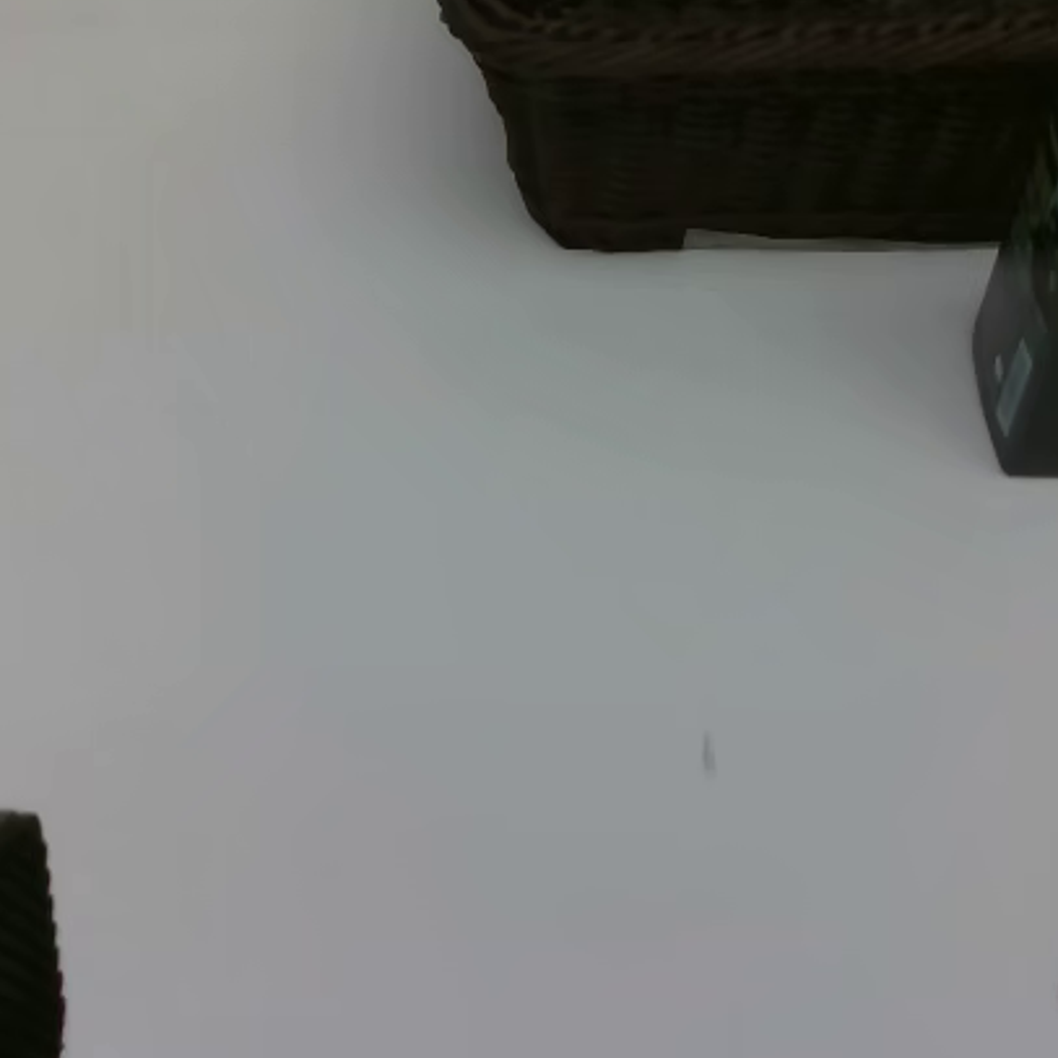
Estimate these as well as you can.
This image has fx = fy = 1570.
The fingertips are 10 inches off the table.
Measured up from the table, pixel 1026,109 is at 3 inches.
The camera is 14 inches above the table.
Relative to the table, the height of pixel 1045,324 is 2 inches.
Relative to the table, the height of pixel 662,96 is 3 inches.
